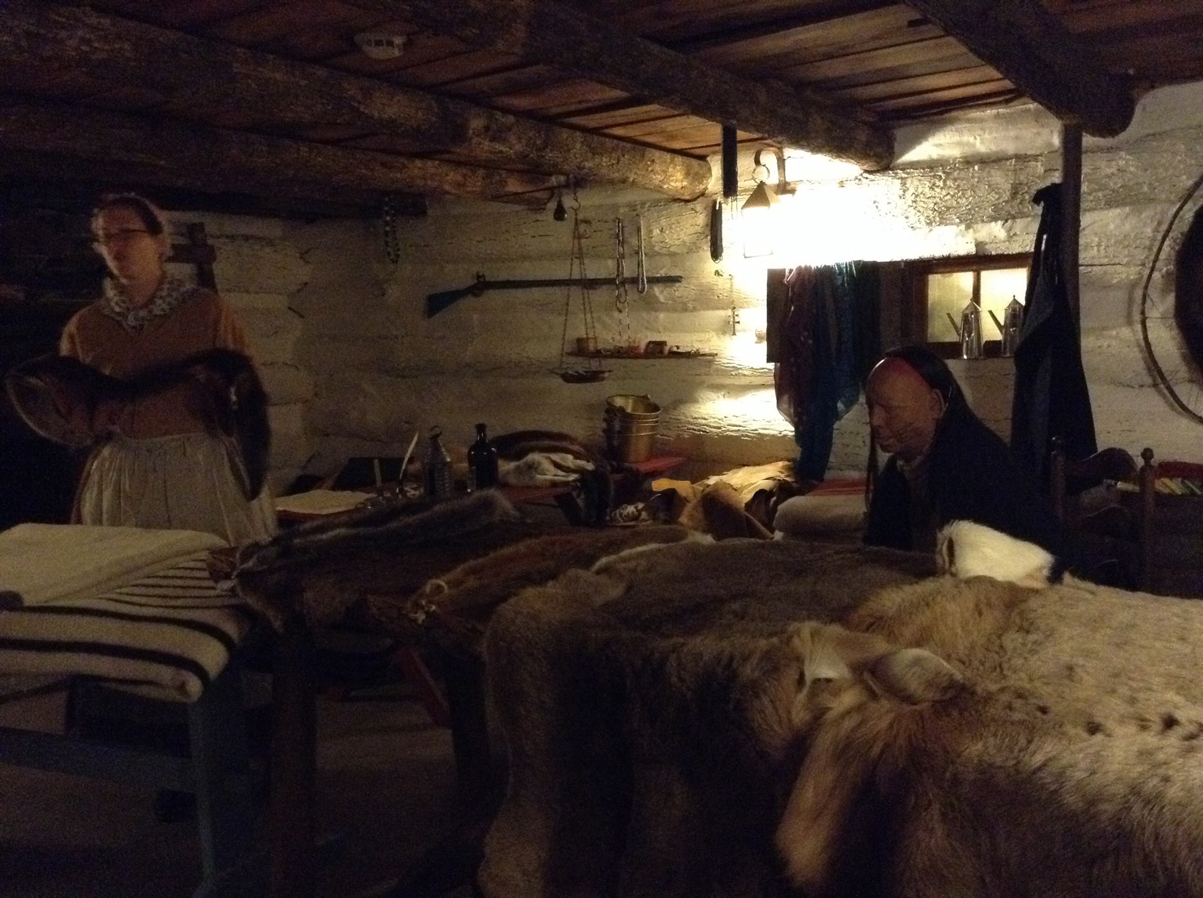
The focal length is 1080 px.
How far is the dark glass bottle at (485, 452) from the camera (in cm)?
488.3
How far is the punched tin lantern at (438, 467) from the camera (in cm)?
458.2
